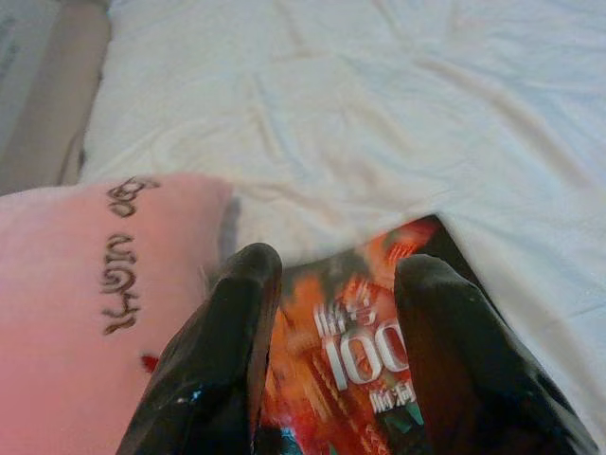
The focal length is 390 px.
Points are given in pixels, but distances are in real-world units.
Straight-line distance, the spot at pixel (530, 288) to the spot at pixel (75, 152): 21 inches.
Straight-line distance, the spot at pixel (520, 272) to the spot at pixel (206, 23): 24 inches.
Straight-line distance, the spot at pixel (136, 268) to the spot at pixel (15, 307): 2 inches.
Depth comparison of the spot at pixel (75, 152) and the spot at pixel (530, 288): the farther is the spot at pixel (75, 152).
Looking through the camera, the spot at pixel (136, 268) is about 7 inches away.
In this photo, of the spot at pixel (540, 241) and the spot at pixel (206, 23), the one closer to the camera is the spot at pixel (540, 241).
